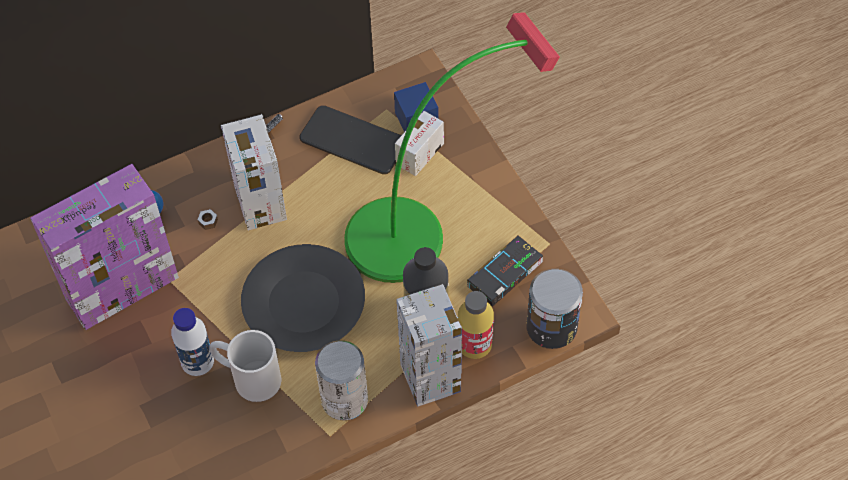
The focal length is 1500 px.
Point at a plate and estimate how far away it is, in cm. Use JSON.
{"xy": [303, 297], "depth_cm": 220.9}
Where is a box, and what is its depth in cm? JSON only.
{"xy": [254, 172], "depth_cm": 215.9}
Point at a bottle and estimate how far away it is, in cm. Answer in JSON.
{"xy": [476, 325], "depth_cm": 208.0}
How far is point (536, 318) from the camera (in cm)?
210.7
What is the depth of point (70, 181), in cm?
271.5
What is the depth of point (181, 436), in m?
2.100
